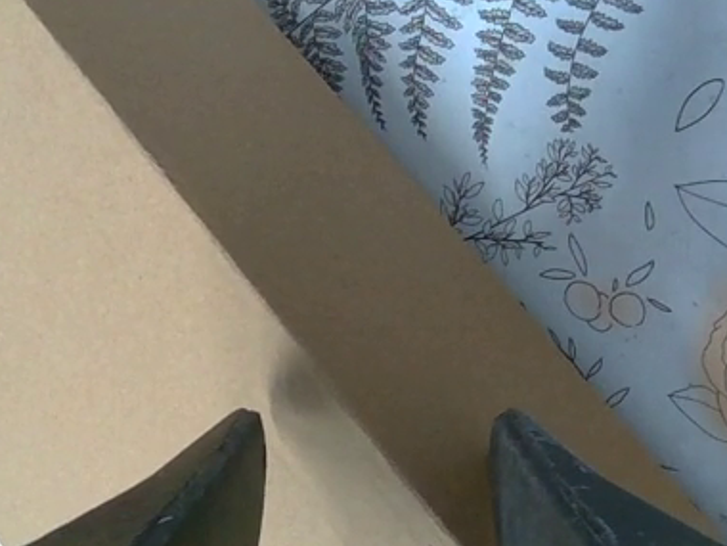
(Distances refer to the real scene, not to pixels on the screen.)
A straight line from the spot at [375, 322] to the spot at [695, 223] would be 68 mm long.
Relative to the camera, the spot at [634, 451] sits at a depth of 179 mm.
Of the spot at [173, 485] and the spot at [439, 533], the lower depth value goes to the spot at [173, 485].
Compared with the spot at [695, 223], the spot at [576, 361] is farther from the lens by 26 mm.
